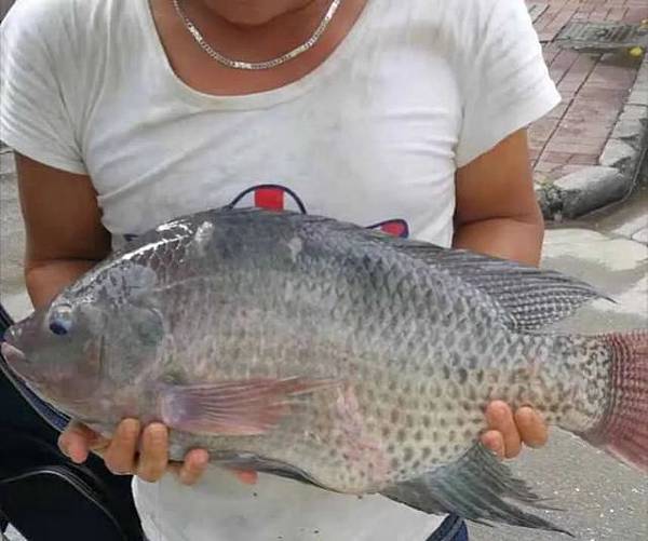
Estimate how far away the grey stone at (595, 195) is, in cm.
547.3
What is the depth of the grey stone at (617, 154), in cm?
579.3
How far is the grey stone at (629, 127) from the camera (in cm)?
607.8
